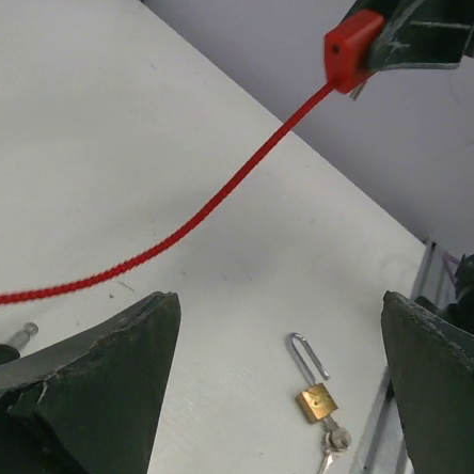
What distance along the pointing axis separates the jaws from the brass padlock at (316, 404)?
=> Approximately 0.043 metres
What's the left-right separation from the fingertips to the brass padlock at (316, 404)?
=> Right by 0.031 metres
